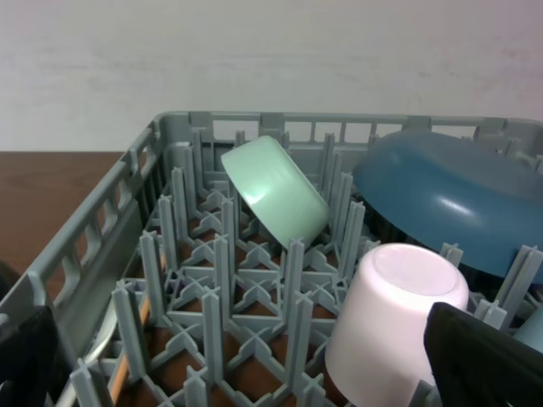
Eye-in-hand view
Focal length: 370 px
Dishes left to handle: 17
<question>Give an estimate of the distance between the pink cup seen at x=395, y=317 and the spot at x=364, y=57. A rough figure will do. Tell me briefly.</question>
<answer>~0.44 metres</answer>
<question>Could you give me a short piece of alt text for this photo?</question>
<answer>Upside-down cups and a bowl sit in a grey plastic dish rack on a brown surface.</answer>
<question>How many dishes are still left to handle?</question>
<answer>17 dishes</answer>
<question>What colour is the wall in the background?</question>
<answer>The wall is a pale, off-white colour.</answer>
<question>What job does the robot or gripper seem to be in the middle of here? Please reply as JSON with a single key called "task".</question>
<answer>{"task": "loading or unloading dishes in a drying rack"}</answer>
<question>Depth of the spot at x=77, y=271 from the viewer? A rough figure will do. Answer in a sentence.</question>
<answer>The camera is 0.25 metres from the spot at x=77, y=271.</answer>
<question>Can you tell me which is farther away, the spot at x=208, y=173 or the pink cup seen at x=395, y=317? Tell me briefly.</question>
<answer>The spot at x=208, y=173.</answer>
